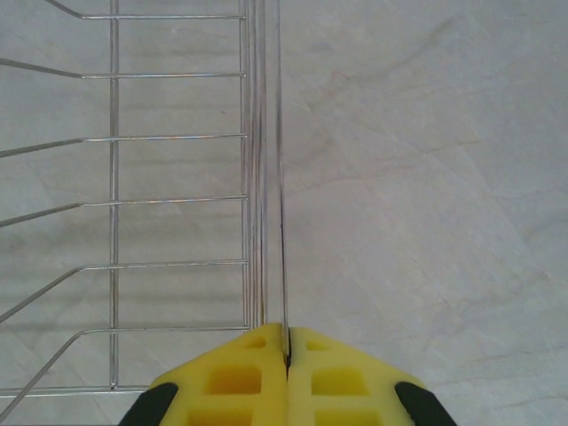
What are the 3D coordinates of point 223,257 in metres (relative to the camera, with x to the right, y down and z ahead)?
(-0.031, 0.024, 0.191)

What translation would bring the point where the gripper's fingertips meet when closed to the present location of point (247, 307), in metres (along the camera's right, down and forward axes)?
(-0.019, 0.016, 0.097)

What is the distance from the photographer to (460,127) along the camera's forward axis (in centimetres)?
19.2

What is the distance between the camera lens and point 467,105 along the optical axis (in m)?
0.193

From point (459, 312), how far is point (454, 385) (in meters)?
0.039

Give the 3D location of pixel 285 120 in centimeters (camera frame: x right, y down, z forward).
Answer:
(0.3, -5.2, 19.3)

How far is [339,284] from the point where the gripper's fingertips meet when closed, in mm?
102

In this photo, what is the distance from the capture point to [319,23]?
19.5 cm

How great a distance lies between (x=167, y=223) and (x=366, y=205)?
11.0 centimetres

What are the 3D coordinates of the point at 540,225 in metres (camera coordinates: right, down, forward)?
(0.144, 0.006, 0.190)

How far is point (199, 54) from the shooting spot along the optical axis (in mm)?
195

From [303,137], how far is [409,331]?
121 mm

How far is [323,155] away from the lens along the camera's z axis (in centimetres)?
19.2

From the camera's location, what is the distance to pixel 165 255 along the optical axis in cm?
19.1

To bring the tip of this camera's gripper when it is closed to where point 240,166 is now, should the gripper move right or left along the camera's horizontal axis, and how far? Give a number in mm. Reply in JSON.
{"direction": "left", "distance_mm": 23}

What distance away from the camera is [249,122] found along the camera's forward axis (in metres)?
0.194

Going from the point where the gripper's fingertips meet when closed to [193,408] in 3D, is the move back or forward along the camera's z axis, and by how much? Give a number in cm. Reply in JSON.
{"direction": "back", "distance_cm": 3.6}

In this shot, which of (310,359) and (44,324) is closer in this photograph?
(310,359)

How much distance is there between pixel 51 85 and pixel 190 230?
11.5 centimetres

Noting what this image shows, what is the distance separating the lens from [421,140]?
192 mm

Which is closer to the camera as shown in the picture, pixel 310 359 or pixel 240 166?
pixel 310 359

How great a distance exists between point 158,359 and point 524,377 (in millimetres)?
199

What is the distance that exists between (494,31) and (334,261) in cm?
15.8

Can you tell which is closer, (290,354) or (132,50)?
(290,354)

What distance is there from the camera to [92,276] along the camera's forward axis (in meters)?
0.191
